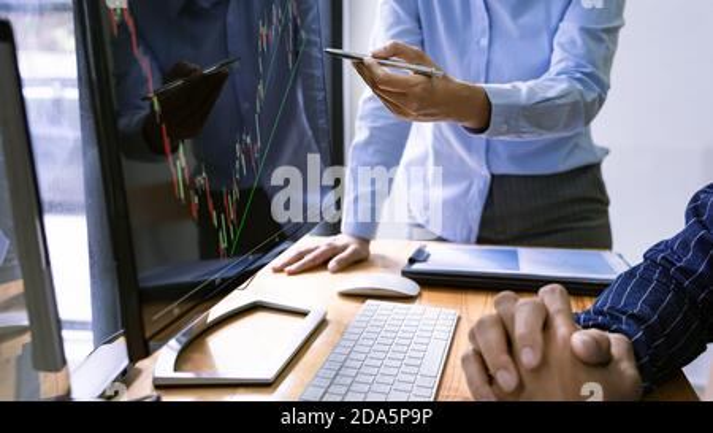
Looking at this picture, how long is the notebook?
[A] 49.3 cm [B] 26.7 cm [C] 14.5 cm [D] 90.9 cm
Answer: B
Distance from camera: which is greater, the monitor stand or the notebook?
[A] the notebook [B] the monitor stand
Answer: A
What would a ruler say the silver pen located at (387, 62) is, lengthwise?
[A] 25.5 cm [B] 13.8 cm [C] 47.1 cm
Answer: B
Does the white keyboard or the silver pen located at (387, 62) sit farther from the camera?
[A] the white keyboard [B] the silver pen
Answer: B
